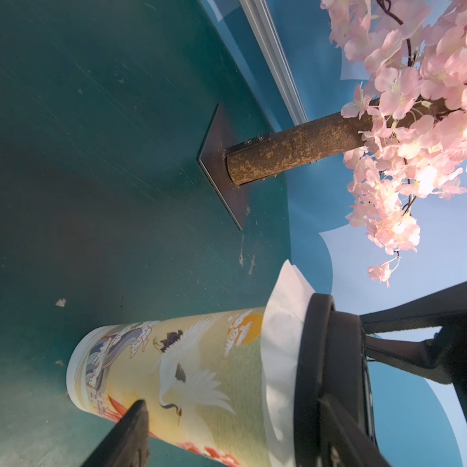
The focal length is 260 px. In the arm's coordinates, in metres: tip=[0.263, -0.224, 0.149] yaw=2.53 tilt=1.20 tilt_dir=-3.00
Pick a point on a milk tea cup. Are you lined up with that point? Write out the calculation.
Milk tea cup: at (187, 363)
Going straight down, the gripper lands at: (28, 358)
Error right in the image ≈ 0.019 m
Error up in the image ≈ 0.003 m
Image right, in the arm's axes = (cos(yaw), sin(yaw)) = (cos(2.53), sin(2.53)) = (-0.819, 0.574)
Image up, in the arm's axes = (-sin(yaw), cos(yaw)) = (-0.574, -0.819)
Move = error right × image right + error up × image up = 0.019 × (-0.819, 0.574) + 0.003 × (-0.574, -0.819) = (-0.017, 0.008) m
New position = tip + move = (0.263, -0.224) + (-0.017, 0.008) = (0.246, -0.216) m
Distance to move = √((-0.017)² + 0.008²) = 0.019 m
Lined up (within 0.02 m)? 0.019 < 0.02, so yes
